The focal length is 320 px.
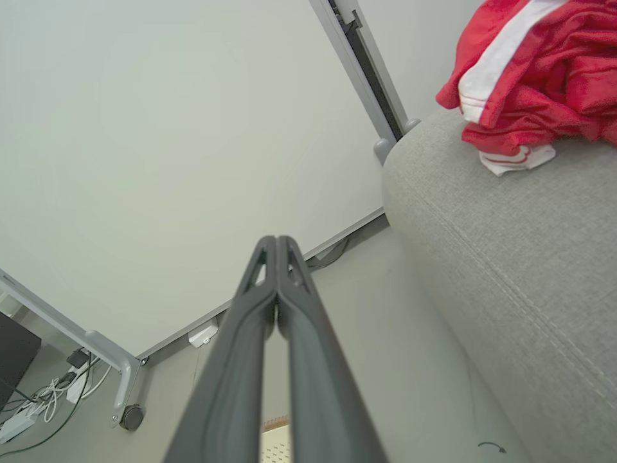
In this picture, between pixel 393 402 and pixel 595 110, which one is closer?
pixel 595 110

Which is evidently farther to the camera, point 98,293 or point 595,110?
point 98,293

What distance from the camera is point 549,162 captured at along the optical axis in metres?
0.27

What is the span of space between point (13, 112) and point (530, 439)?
0.93 metres

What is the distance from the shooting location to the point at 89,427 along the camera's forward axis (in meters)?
0.94

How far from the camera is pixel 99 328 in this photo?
2.861 feet

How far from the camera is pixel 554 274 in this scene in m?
0.22

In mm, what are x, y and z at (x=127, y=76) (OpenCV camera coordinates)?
(-357, -307, 583)

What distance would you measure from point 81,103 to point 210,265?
47.0 cm

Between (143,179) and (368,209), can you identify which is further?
(368,209)

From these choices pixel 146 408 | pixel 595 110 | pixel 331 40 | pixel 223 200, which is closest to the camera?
pixel 595 110

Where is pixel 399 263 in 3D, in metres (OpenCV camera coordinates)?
(0.218, 0.078, 0.789)

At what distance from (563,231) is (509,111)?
9.6 centimetres

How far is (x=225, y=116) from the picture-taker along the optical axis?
659mm

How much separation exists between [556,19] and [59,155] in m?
0.82

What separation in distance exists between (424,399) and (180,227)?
2.064 ft

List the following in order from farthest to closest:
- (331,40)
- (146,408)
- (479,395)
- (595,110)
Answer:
1. (146,408)
2. (331,40)
3. (479,395)
4. (595,110)

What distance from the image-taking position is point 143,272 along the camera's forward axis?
0.81 metres

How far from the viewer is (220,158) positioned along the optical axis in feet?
2.29

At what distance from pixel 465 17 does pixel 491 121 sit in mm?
569

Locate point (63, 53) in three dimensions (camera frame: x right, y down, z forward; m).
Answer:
(-0.464, -0.340, 0.541)

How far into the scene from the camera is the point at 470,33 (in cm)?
27.7

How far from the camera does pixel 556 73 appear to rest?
0.24m
